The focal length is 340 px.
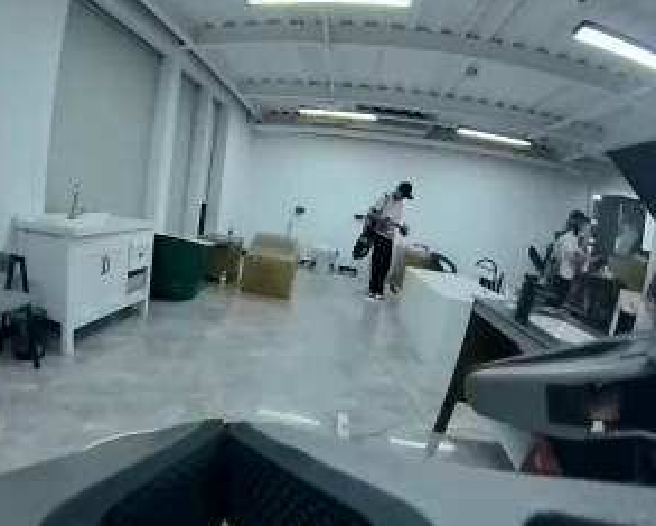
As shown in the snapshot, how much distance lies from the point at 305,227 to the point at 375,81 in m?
2.415

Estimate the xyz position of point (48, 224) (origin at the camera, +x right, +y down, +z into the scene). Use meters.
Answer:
(-1.570, -0.228, 1.492)

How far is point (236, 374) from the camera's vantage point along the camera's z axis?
6.513 ft

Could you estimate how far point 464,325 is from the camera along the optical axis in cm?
270.8

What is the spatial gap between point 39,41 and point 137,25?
4.270 ft

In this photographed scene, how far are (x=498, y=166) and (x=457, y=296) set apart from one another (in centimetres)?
359.1

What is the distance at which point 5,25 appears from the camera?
1.110m

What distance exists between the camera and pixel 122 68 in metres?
2.480

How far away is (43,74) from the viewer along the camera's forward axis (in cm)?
148.8

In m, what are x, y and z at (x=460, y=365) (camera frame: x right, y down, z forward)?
(0.705, 0.528, 1.781)

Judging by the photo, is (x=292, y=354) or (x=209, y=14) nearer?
(x=292, y=354)

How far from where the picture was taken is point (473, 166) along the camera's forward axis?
17.743ft

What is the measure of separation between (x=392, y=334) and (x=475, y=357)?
66.10 inches

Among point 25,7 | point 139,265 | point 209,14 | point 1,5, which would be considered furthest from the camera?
point 209,14

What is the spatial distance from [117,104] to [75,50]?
68.9 centimetres

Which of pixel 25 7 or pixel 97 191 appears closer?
pixel 25 7

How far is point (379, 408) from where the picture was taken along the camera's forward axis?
6.492ft

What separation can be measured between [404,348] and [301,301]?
143.4cm

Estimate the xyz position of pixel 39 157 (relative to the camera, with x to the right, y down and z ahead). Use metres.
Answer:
(-1.813, -0.713, 1.608)

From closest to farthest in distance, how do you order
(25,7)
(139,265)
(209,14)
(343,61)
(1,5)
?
1. (1,5)
2. (25,7)
3. (139,265)
4. (209,14)
5. (343,61)

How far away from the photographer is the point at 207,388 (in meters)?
1.753

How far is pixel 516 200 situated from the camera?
5.466 meters
